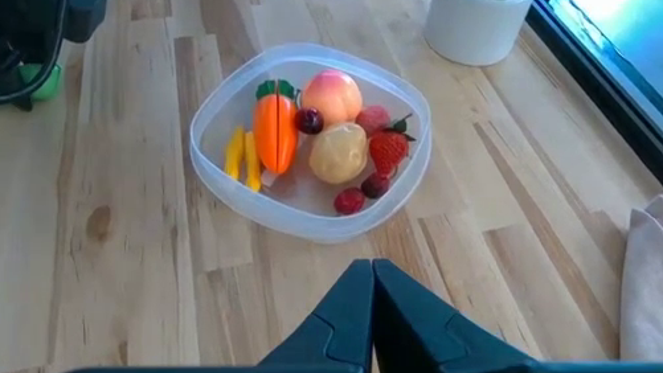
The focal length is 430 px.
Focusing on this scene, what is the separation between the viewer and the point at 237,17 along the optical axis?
0.503m

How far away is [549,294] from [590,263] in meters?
0.051

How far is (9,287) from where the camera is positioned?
29.1 centimetres

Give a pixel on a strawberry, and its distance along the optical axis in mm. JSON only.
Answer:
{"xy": [389, 148], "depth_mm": 352}

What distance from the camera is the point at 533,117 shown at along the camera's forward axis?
447 mm

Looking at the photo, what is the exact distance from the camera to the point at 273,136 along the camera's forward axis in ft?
1.139

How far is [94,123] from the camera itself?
388 mm

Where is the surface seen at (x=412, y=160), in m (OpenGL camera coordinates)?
(0.065, 0.020, -0.345)

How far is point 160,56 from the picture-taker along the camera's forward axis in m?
0.451

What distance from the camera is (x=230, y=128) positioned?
394 mm

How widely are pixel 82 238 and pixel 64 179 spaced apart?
0.063 meters

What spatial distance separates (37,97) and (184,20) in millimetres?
177

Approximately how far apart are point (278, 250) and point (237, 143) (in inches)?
3.94

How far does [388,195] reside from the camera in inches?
12.91

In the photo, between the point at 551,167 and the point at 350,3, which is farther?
the point at 350,3

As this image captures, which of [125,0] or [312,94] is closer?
[312,94]

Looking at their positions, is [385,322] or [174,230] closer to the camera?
[385,322]

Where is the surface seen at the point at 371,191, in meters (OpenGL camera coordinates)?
(0.032, -0.004, -0.349)
